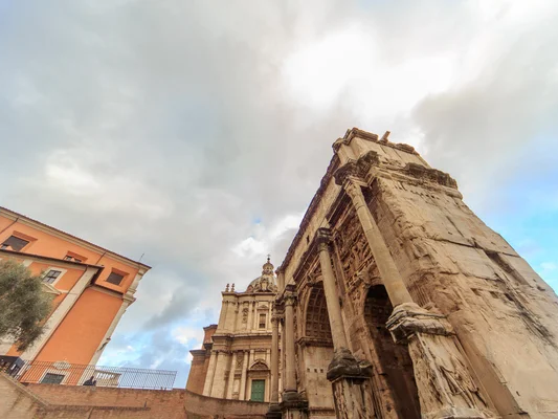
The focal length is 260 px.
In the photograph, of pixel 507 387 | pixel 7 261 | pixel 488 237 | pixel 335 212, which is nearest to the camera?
pixel 507 387

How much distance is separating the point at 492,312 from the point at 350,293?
5.11 meters

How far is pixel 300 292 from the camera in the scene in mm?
14697

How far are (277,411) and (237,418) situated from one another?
2.72m

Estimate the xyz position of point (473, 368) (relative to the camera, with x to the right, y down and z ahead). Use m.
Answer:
(3.50, 2.84, 4.51)

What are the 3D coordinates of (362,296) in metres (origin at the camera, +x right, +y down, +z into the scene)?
(2.93, 3.03, 8.89)

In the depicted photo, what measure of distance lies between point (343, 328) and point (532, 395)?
5.54 metres

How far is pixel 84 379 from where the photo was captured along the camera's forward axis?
647 inches

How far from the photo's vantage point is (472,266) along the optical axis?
654 cm

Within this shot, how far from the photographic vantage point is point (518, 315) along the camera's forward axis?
547 centimetres

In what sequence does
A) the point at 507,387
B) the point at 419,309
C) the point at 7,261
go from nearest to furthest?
the point at 507,387, the point at 419,309, the point at 7,261

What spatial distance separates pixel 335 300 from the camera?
9874 mm

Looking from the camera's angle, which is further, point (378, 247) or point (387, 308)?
point (387, 308)

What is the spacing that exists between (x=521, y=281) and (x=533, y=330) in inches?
88.3

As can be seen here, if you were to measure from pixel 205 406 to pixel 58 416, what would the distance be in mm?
5908

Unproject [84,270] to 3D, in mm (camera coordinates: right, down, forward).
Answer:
(-15766, 5007, 21901)

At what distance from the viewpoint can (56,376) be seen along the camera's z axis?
52.5 ft

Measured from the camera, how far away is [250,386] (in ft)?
76.4

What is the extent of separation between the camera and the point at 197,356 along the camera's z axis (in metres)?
25.4

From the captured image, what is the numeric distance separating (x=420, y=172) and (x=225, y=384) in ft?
76.8

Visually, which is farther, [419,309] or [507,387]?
[419,309]

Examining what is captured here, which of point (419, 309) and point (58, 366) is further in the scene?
point (58, 366)

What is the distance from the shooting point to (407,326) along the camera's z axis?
4.76m
